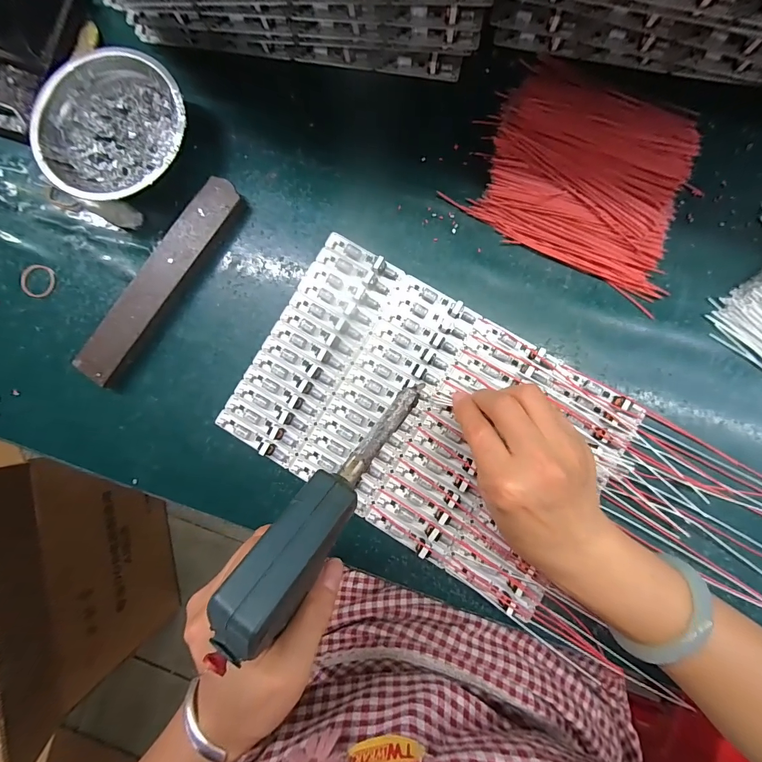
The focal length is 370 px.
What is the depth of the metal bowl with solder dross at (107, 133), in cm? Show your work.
Edge pixels: (29, 124), (186, 124)
Physical size ≈ 13.5 cm
Apparent size = 186 − 29 = 157 px
Depth = focal length × physical size / apparent size = 370 × 13.5 / 157 = 31.8 cm
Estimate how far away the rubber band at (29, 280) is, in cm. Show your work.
Edge pixels: (19, 281), (56, 281)
Physical size ≈ 3.4 cm
Apparent size = 56 − 19 = 37 px
Depth = focal length × physical size / apparent size = 370 × 3.4 / 37 = 34.0 cm
